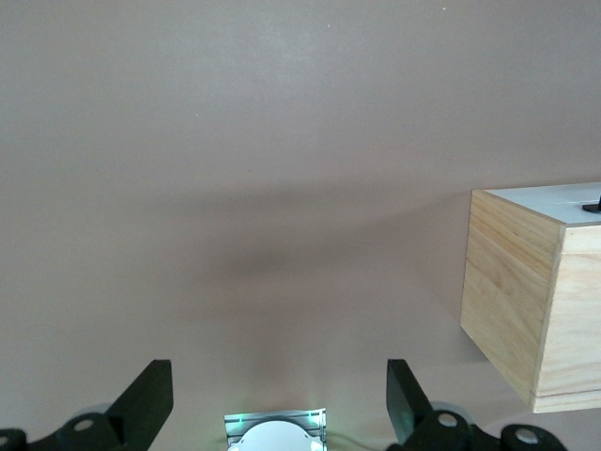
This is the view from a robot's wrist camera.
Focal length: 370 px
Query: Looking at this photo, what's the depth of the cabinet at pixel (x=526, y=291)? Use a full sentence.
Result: The z-distance from the camera to the cabinet at pixel (x=526, y=291) is 18.1 inches.
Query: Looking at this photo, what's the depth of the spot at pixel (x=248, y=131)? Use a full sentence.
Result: The z-distance from the camera to the spot at pixel (x=248, y=131) is 21.0 inches.
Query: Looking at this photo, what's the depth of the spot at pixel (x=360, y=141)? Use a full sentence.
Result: The z-distance from the camera to the spot at pixel (x=360, y=141) is 21.6 inches.
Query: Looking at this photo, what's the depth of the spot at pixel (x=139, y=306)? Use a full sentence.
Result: The z-distance from the camera to the spot at pixel (x=139, y=306) is 24.2 inches.
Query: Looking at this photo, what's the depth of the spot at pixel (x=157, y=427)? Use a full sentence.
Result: The z-distance from the camera to the spot at pixel (x=157, y=427) is 5.3 inches.
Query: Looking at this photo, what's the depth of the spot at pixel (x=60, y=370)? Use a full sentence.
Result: The z-distance from the camera to the spot at pixel (x=60, y=370) is 25.4 inches.
